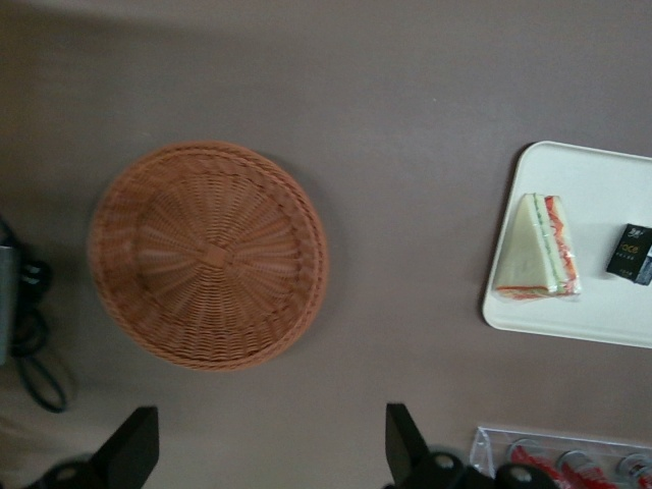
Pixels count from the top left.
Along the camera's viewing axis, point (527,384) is 23.4 in out.
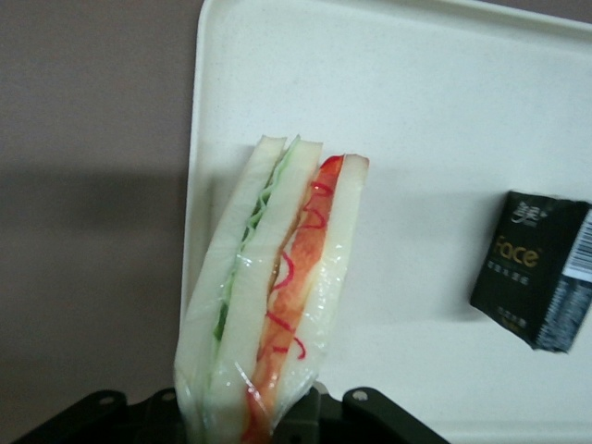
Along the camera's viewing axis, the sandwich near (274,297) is 4.2 in out.
